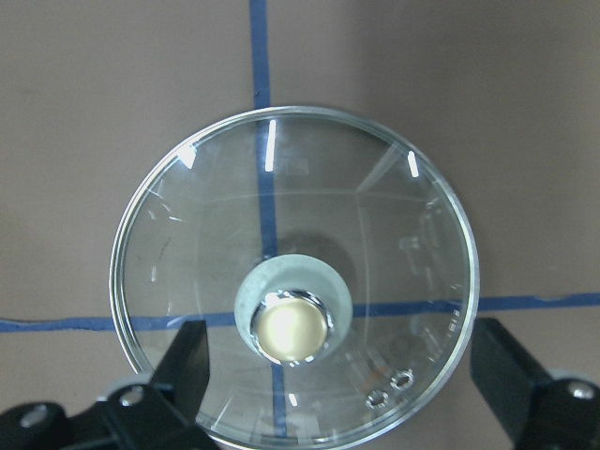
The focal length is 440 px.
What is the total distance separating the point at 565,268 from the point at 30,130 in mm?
364

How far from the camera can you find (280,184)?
28.6 centimetres

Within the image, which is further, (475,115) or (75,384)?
(75,384)

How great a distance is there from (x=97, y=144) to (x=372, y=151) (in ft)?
0.579

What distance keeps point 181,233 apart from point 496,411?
22.2cm

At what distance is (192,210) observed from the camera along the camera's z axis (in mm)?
289

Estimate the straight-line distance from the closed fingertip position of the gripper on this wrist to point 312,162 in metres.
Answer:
0.147

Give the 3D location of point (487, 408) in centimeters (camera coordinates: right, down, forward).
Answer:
(13.2, 13.6, 32.1)

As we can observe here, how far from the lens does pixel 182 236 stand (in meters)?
0.293

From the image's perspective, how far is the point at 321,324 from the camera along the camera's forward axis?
23.4 cm

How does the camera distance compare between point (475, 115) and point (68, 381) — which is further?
point (68, 381)

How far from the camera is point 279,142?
0.921ft

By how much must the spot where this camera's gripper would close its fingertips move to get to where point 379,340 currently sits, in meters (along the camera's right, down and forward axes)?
(0.038, 0.043, 0.147)

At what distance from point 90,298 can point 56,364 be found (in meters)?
0.057

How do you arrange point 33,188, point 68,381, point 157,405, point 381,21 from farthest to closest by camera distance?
point 68,381, point 33,188, point 381,21, point 157,405

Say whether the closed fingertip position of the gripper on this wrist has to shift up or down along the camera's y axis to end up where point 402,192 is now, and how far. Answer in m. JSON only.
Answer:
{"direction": "up", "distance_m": 0.059}

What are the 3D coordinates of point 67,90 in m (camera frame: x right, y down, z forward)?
(-0.151, -0.083, 0.274)

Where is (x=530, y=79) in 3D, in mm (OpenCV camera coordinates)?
(138, -90, 272)

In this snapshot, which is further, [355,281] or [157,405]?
[355,281]

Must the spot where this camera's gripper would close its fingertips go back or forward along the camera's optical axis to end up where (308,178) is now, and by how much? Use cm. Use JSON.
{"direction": "forward", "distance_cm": 12.7}

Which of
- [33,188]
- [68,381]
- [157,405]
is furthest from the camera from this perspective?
[68,381]

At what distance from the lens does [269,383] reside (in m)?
0.313

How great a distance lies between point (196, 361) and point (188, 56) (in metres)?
0.204

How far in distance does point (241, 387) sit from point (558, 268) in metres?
0.235

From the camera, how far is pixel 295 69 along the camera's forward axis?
27.1 cm

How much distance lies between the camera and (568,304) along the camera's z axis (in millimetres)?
303

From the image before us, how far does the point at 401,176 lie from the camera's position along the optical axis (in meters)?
0.285
